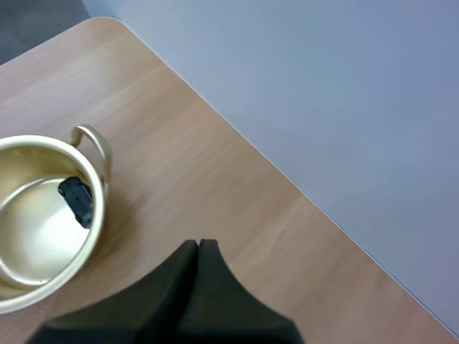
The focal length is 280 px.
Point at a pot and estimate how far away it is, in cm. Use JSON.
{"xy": [46, 246], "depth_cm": 30.8}
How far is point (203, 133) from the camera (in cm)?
37.3
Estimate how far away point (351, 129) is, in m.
0.21
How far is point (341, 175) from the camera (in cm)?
25.8
